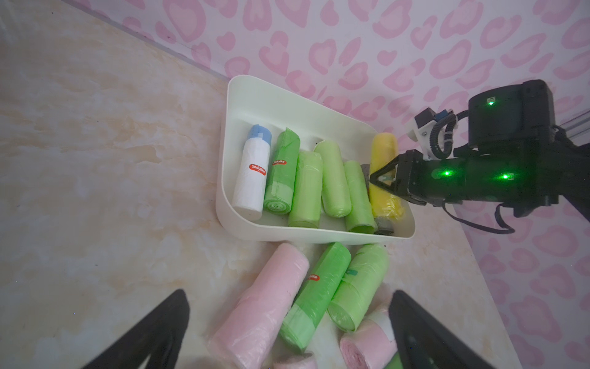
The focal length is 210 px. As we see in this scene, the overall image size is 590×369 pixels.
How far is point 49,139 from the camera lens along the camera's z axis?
0.796 ft

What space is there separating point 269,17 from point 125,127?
0.986ft

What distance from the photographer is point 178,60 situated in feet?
1.302

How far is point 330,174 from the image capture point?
15.36 inches

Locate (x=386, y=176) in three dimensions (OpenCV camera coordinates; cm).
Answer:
(17.1, -1.2, 36.0)

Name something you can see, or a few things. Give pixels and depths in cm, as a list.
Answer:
- grey roll (384,224): 38.6 cm

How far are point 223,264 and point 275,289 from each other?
76 mm

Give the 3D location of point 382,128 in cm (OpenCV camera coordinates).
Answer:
(25.7, -14.1, 56.6)

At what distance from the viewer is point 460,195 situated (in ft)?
0.847

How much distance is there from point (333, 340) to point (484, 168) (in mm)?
278

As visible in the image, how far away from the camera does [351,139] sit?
19.73 inches

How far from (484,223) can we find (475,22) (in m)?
0.549

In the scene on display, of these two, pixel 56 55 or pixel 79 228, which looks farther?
pixel 56 55

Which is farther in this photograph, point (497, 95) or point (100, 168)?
point (100, 168)

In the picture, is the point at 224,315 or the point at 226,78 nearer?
the point at 224,315

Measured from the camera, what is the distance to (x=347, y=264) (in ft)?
1.047

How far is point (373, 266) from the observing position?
1.069 feet

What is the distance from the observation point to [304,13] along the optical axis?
373 millimetres
